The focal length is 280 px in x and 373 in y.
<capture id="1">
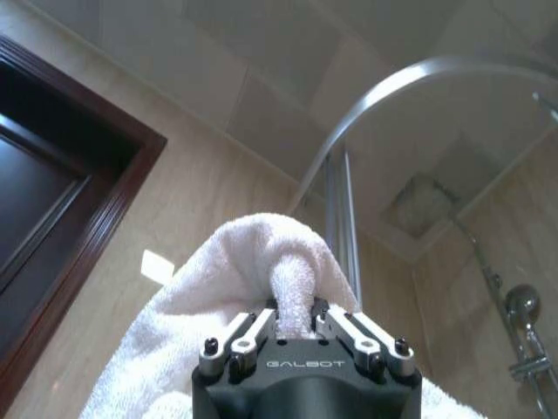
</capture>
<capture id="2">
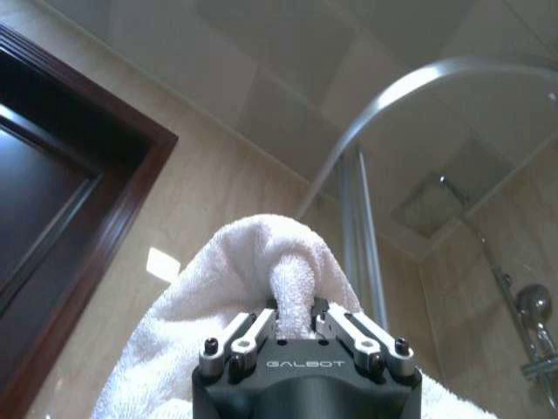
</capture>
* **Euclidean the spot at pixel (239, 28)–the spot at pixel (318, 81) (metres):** 0.4
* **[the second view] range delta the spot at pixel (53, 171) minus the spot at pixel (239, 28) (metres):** -0.2
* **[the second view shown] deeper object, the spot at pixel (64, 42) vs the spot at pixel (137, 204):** spot at pixel (64, 42)
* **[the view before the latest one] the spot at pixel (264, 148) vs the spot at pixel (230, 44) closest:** spot at pixel (230, 44)
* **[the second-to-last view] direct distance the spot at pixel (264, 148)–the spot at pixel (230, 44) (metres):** 0.4
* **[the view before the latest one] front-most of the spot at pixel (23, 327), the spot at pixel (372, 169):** spot at pixel (23, 327)
